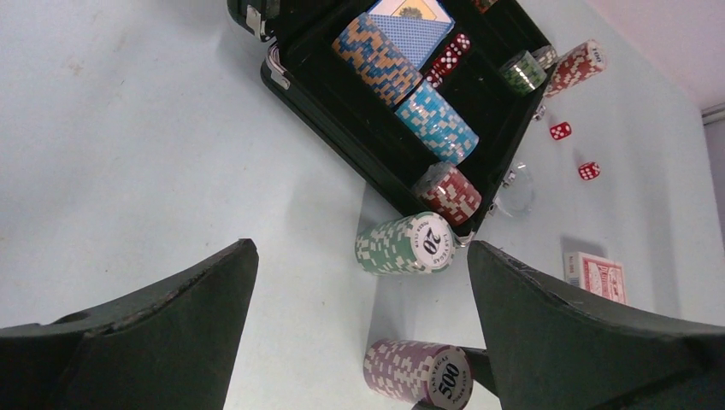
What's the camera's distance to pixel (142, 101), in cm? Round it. Pixel (142, 101) is at a depth of 23 cm.
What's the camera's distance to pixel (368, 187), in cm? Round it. Pixel (368, 187) is at a depth of 30 cm.
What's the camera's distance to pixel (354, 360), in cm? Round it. Pixel (354, 360) is at a depth of 26 cm.
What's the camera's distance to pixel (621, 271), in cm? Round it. Pixel (621, 271) is at a depth of 43 cm.
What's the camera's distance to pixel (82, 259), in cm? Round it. Pixel (82, 259) is at a depth of 20 cm.
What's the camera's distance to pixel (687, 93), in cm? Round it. Pixel (687, 93) is at a depth of 75 cm.
